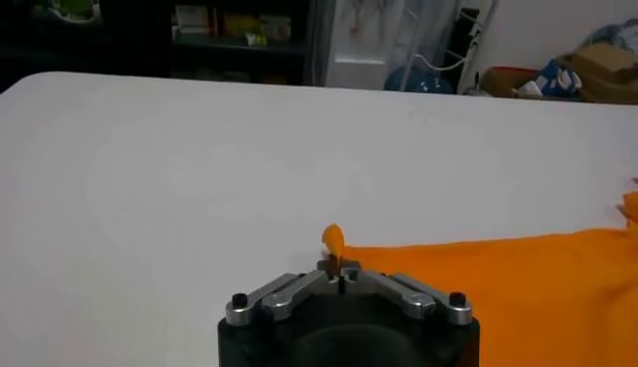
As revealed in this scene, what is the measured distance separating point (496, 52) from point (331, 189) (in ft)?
7.110

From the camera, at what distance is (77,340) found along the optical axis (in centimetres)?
17.7

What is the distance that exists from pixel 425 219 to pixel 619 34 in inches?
98.45

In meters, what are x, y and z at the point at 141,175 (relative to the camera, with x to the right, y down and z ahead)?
(-0.156, -0.010, 0.280)

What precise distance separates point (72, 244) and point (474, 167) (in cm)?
36.3

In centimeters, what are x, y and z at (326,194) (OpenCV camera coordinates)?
(0.4, 0.7, 28.9)

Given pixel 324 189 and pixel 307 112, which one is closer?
pixel 324 189

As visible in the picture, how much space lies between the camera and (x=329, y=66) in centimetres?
147.8

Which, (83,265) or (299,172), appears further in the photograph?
(299,172)

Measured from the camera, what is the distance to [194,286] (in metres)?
0.209

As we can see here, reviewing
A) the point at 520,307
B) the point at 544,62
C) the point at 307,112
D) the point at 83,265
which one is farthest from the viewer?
the point at 544,62

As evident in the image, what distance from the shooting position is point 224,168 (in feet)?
0.984

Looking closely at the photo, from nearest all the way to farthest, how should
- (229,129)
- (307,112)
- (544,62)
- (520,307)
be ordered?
(520,307) < (229,129) < (307,112) < (544,62)

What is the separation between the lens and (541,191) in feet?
1.090

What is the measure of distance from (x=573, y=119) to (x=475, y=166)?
254mm

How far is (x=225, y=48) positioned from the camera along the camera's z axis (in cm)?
143.1

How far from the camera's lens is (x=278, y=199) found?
0.278m

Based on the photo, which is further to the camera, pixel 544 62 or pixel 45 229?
pixel 544 62

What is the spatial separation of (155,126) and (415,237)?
10.97 inches

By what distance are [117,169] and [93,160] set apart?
0.027 m

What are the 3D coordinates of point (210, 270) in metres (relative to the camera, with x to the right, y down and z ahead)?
(-0.075, 0.056, 0.220)

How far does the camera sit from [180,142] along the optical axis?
32.2cm

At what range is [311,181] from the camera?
301mm
